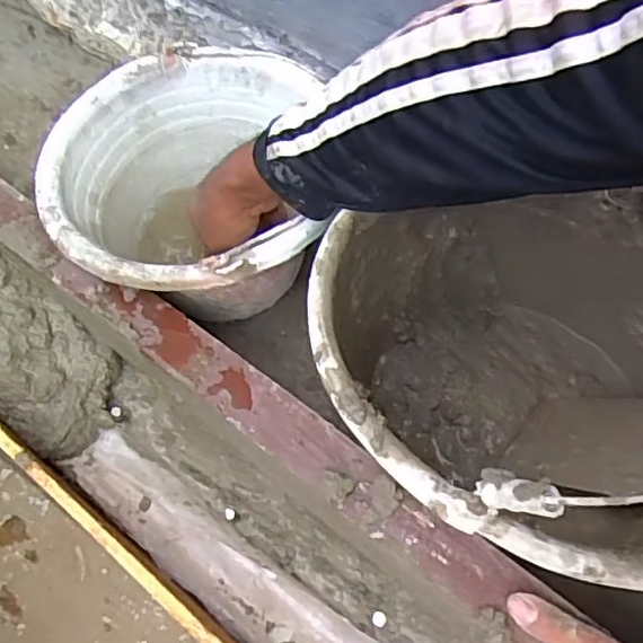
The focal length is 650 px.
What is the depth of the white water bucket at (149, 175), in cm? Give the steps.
Opposite edges: (39, 219), (331, 219)
Real size: about 26.6 cm
Size in pixels = 331 - 39 = 292 px
Distance = focal length * real size / size in pixels = 650 * 26.6 / 292 = 59.2 cm
